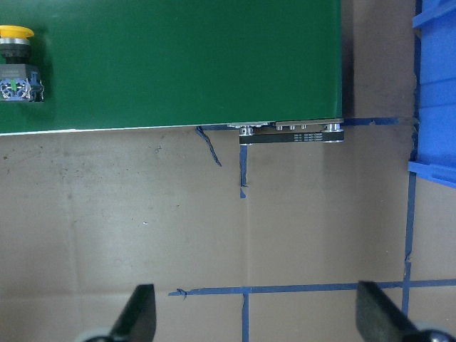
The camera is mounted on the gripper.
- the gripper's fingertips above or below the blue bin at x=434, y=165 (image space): Below
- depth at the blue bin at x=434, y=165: 15.6 in
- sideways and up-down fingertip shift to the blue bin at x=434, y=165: Right by 9.2 in, up by 1.7 in
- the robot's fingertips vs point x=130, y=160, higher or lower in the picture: Lower
